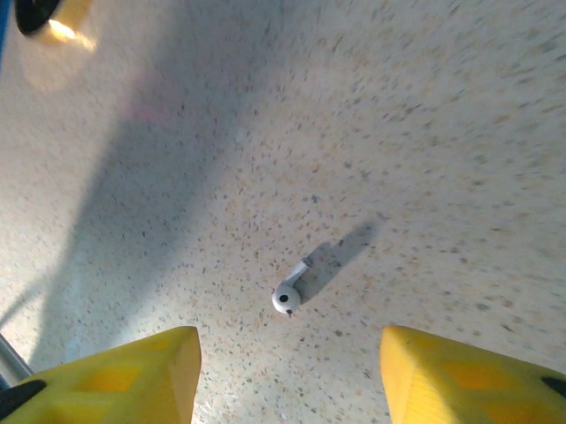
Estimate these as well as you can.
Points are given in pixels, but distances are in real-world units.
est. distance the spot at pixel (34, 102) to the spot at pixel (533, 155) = 49.2 centimeters
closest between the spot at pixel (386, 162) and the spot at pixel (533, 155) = the spot at pixel (533, 155)
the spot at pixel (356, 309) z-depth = 18.0 centimeters
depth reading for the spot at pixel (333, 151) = 19.3 centimeters
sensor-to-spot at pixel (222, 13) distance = 24.7 centimeters
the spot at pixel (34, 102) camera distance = 40.7 centimeters
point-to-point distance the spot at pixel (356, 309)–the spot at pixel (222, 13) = 22.1 centimeters
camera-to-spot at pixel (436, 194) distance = 16.3 centimeters
